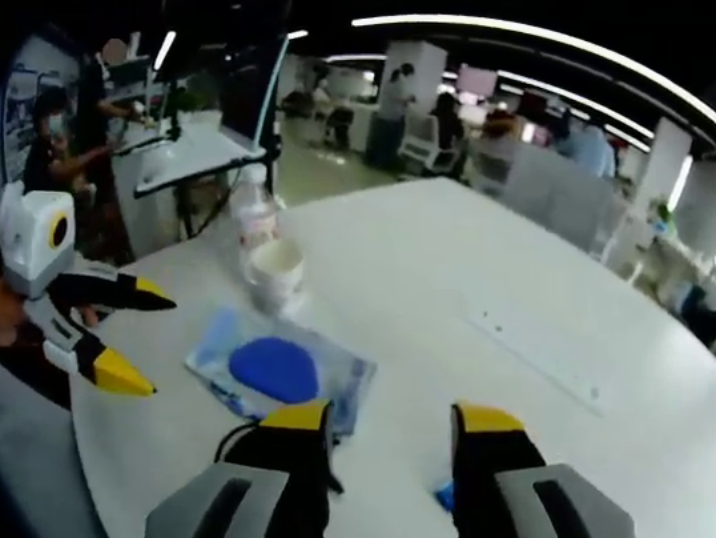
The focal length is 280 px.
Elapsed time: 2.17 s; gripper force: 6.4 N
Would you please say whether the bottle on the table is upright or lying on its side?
The bottle is upright.
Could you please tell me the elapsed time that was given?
The elapsed time given is 2.17 s.
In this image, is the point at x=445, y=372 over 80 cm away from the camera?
no
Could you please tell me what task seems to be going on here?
Handling objects on a table with grippers
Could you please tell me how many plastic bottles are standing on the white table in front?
There is one plastic bottle on the table.
